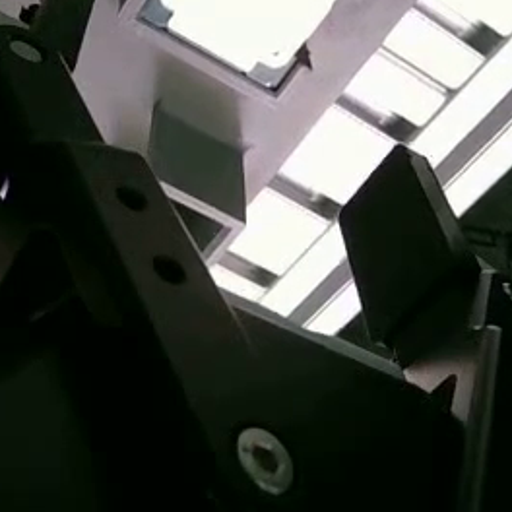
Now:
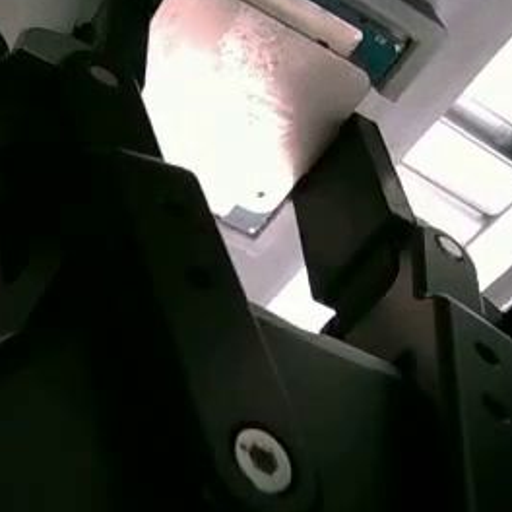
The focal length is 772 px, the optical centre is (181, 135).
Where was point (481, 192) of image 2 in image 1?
[445, 72]
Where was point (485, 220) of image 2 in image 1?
[449, 94]
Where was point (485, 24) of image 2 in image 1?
out of view
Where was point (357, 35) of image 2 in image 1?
out of view
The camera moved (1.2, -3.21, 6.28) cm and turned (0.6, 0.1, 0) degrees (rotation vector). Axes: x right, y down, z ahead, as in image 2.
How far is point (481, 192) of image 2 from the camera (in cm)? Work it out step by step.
In image 1: (445, 72)
Lens distortion: small
Without the rotation = (445, 72) rotated by (-0.6, -0.1, 0) degrees = (443, 80)
Parallax in y = 80 - 192 = -112 px
Pixels from centre = 80 - 135 = -55 px
Depth = (focal length · move down - pixels from centre · move ahead) / parallax = (772 · (-3.21) - (-55) · 6.28) / (-112) = (-2478.12 - (-345.4)) / (-112) = -2132.72 / (-112) = 19.0 cm
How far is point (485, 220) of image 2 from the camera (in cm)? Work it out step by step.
In image 1: (449, 94)
Lens distortion: small
Without the rotation = (449, 94) rotated by (-0.6, -0.1, 0) degrees = (447, 102)
Parallax in y = 102 - 220 = -118 px
Pixels from centre = 102 - 135 = -33 px
Depth = (focal length · move down - pixels from centre · move ahead) / parallax = (772 · (-3.21) - (-33) · 6.28) / (-118) = (-2478.12 - (-207.24)) / (-118) = -2270.88 / (-118) = 19.2 cm
